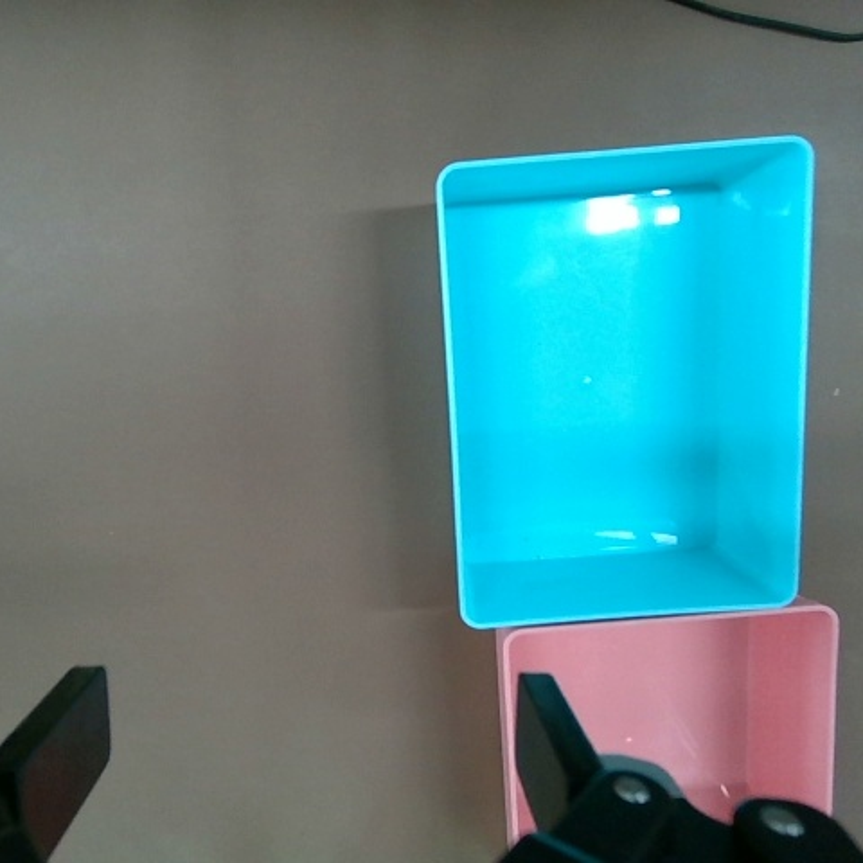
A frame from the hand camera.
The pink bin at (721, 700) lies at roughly 24.1 inches from the camera.
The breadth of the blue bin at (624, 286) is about 9.8 inches.
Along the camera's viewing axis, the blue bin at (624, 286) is 21.8 inches out.
